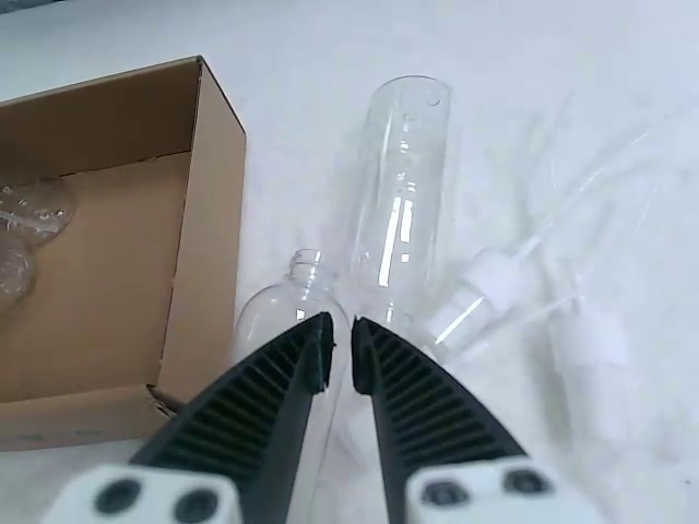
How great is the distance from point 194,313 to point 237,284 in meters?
0.04

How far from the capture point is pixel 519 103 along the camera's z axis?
0.25 m

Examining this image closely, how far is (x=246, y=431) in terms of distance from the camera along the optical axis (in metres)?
0.09

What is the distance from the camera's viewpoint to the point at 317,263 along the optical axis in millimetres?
206

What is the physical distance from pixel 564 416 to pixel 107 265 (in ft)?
0.69

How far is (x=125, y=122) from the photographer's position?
0.24 m

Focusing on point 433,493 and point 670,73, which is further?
point 670,73

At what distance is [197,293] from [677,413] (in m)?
0.17

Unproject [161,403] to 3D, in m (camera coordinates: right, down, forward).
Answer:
(-0.062, 0.044, 0.156)

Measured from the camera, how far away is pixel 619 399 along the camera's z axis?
0.17m

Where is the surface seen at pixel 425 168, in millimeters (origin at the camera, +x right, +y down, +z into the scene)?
(32, -45, 234)

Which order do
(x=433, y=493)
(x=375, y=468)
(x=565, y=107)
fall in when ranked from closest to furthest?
(x=433, y=493), (x=375, y=468), (x=565, y=107)

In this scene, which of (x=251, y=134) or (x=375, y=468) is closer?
(x=375, y=468)

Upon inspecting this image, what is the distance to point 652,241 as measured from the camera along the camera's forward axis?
0.20 m

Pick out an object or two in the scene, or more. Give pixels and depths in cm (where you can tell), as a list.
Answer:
- longer clear bottle (399, 197)
- box wall (209, 251): 20.1 cm
- uncapped bottle (279, 317): 19.4 cm

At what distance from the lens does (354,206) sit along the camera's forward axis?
23.1 centimetres

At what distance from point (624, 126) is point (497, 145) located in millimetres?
58

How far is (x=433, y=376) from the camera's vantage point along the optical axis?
0.360 feet
